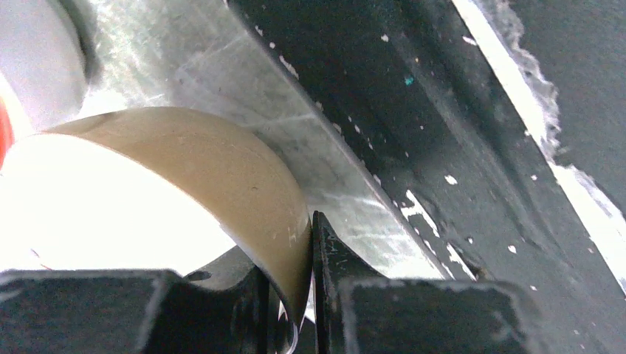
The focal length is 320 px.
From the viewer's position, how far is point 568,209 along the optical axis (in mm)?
109

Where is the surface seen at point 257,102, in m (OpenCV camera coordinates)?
(-0.025, -0.034, 0.144)

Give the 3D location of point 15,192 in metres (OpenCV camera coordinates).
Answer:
(-0.105, 0.005, 0.111)

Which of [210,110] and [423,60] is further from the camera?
[210,110]

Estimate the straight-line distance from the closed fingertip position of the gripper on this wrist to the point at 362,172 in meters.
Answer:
0.036

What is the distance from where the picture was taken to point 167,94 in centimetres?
16.7

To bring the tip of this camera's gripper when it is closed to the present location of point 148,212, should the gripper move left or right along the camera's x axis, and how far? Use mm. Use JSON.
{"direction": "left", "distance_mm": 76}

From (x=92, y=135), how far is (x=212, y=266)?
0.156ft

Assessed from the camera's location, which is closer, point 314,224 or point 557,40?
point 557,40

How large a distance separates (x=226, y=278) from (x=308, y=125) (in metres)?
0.083

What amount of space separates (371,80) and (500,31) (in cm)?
4.1

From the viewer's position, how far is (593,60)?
0.081m

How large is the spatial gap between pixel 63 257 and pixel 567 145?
19.4 centimetres

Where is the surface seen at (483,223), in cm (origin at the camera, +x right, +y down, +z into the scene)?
(7.0, 1.8, 12.9)

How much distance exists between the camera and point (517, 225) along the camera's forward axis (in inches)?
4.82

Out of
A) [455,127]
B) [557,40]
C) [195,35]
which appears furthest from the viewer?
[195,35]

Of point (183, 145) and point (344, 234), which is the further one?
point (344, 234)

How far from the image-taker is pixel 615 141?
90 millimetres

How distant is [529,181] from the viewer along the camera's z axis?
11.0 cm

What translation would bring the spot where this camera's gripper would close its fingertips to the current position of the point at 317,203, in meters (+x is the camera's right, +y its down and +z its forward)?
(0.009, -0.005, 0.019)

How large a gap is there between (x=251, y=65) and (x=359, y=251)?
112mm

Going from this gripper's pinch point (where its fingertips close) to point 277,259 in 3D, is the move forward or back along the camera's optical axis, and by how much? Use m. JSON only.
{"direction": "back", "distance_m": 0.056}

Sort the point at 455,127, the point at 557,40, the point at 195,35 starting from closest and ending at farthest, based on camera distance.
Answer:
1. the point at 557,40
2. the point at 455,127
3. the point at 195,35

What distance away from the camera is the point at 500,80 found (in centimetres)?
9.4

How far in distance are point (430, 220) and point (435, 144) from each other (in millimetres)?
40

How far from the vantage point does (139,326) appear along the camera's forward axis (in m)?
0.031

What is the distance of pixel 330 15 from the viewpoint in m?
0.105
